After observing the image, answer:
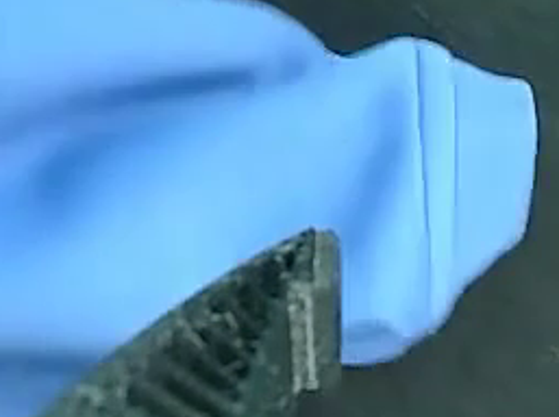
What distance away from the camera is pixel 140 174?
216mm

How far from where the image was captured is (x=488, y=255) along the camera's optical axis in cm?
22.7

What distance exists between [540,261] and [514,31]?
56 mm

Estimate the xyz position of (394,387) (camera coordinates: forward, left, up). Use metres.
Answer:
(0.244, -0.028, -0.044)

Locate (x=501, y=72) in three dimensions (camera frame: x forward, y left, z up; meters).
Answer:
(0.221, -0.051, 0.031)

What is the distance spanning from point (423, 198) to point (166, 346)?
0.113 metres

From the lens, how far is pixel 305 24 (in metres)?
0.223

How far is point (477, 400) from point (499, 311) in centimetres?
2.3

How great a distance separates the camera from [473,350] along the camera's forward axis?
23.9cm

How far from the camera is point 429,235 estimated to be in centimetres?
21.6

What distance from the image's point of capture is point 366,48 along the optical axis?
0.733 feet

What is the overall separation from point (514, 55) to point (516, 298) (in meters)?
0.059

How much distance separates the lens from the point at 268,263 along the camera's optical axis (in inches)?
5.05

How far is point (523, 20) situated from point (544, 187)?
0.131 feet

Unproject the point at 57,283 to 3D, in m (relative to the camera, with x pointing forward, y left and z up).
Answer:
(0.214, 0.046, -0.015)

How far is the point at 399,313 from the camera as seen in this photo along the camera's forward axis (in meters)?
0.217

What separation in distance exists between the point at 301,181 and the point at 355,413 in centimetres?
6.8

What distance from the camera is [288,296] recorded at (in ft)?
0.408
